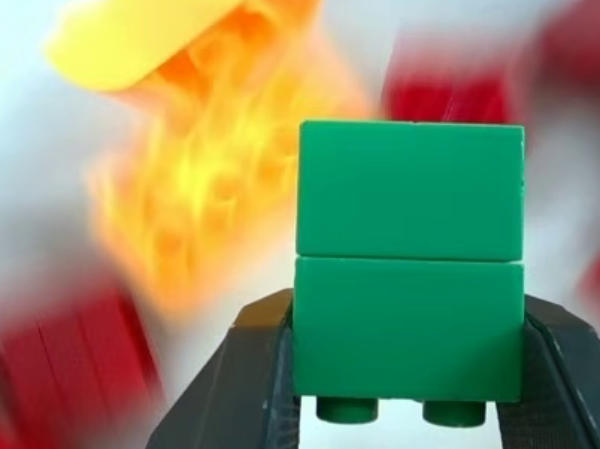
the green block at 388,190 measured width: 2.0 centimeters
est. length of the green block at 388,190: 3.2 centimeters
estimated depth of the green block at 388,190: 8.6 centimeters
